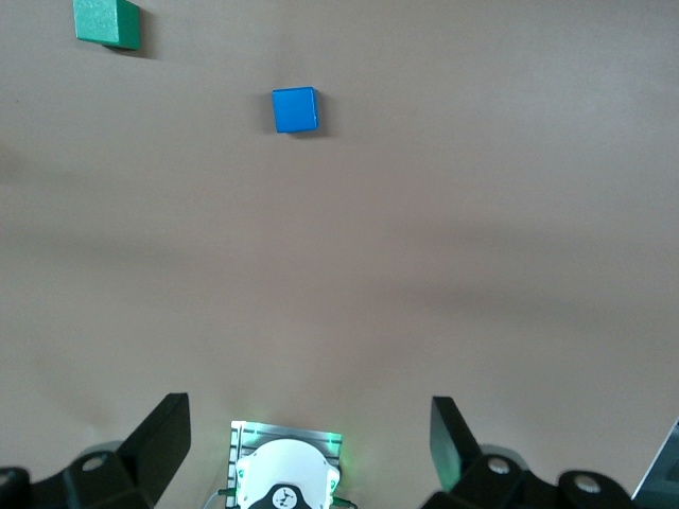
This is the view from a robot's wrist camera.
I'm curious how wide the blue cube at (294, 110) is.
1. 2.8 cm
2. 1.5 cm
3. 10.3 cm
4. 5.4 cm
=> 4
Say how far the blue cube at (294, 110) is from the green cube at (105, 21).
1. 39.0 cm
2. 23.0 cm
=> 2
